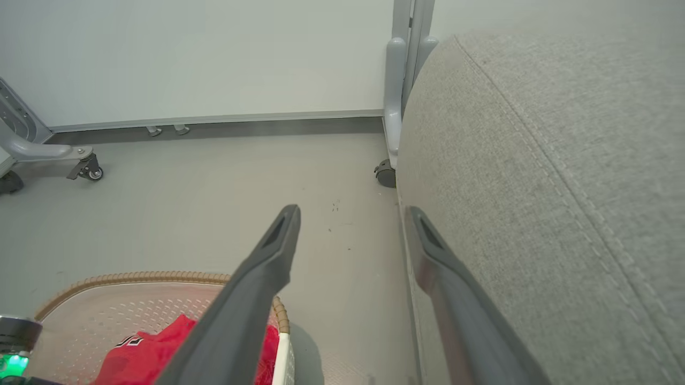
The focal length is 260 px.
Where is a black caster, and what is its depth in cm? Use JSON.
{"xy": [385, 173], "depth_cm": 55.2}
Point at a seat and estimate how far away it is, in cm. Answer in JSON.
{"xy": [535, 160], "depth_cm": 14.2}
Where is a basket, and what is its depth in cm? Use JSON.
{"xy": [160, 278], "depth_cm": 29.4}
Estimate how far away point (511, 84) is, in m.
0.184
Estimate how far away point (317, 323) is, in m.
0.392
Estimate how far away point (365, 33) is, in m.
0.526
